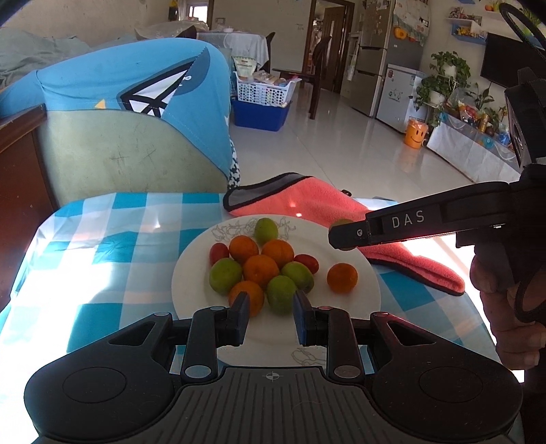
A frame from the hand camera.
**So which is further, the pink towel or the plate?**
Between the pink towel and the plate, the one lying at greater depth is the pink towel.

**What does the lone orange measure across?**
In reality, the lone orange is 1.2 inches wide.

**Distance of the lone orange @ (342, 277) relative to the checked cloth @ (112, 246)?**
As the crow flies, the checked cloth to the lone orange is 10.6 inches.

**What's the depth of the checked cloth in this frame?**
From the lens, the checked cloth is about 10.7 inches away.

